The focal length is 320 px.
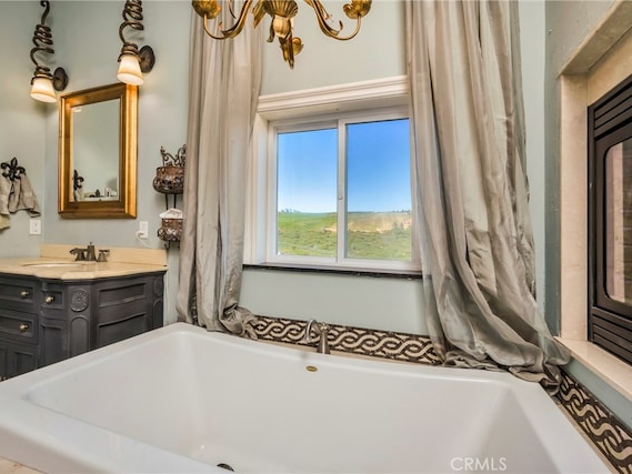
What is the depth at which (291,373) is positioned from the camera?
4.34ft

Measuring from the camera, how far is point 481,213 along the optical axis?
123cm

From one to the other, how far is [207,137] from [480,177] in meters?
1.32

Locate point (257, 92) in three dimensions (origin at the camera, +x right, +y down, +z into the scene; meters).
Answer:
(-0.31, -0.76, 1.66)

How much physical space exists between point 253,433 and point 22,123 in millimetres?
2631

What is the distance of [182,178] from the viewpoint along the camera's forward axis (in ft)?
5.93

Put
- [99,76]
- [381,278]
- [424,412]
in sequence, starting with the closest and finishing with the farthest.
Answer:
[424,412]
[381,278]
[99,76]

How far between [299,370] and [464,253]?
0.82 m

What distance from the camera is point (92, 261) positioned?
82.8 inches

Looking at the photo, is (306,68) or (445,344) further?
(306,68)

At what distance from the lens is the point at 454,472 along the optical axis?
1.07 meters

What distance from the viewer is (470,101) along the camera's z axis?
1257 mm

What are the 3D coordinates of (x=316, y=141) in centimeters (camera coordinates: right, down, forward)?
(0, -56, 185)

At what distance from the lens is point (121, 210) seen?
206cm

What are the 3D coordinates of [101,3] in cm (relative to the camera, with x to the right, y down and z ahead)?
(-151, -164, 219)

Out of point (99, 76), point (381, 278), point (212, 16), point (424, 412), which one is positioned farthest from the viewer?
point (99, 76)

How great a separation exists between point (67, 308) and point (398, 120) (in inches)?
75.4

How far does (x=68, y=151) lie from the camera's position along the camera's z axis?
2.26m

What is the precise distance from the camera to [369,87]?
4.96 ft

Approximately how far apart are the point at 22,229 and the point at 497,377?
3038 mm

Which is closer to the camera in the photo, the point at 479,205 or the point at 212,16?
the point at 212,16

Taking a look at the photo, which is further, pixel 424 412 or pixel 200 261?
pixel 200 261

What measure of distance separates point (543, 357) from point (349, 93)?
1.37 meters
